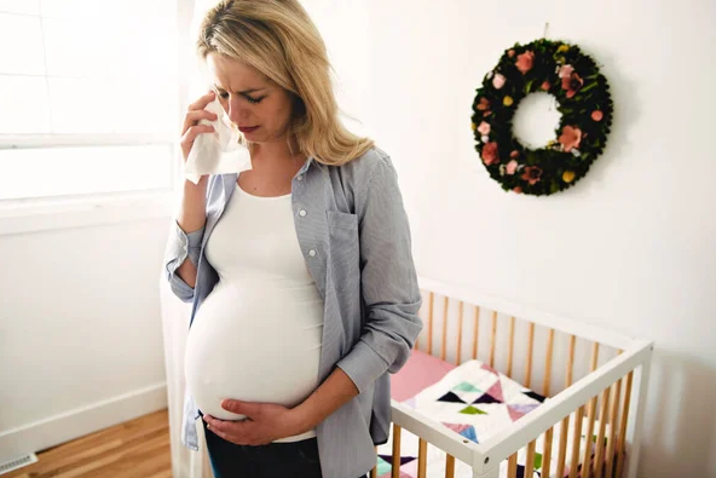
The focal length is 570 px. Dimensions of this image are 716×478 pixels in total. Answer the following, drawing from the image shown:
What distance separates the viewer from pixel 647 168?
1612mm

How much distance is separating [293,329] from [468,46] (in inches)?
55.5

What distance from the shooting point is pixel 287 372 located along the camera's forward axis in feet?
3.18

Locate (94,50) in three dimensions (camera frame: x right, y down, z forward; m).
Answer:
(-1.00, -0.72, 2.17)

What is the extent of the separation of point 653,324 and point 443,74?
1100 millimetres

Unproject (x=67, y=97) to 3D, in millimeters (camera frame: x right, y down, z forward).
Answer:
(-1089, -530, 2145)

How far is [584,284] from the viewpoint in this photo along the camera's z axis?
181cm

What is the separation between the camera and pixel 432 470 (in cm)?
151

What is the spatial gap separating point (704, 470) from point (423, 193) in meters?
1.26

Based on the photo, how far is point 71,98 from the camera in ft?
7.08

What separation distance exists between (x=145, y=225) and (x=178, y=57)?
0.70m

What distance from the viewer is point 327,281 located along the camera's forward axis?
0.95 meters

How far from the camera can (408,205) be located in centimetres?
232

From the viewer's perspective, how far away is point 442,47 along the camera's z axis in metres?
2.09

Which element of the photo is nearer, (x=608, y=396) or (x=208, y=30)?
(x=208, y=30)

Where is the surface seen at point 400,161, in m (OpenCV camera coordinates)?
(0.17, -0.31, 2.33)

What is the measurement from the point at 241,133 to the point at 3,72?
4.62 feet

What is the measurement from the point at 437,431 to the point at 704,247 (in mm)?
949

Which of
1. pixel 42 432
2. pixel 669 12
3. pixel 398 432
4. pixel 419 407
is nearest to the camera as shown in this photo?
pixel 398 432

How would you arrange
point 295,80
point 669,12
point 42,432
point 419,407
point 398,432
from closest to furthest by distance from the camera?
point 295,80
point 398,432
point 669,12
point 419,407
point 42,432

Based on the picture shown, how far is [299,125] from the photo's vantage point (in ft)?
3.33

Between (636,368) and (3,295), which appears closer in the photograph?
(636,368)

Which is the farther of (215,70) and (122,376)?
(122,376)
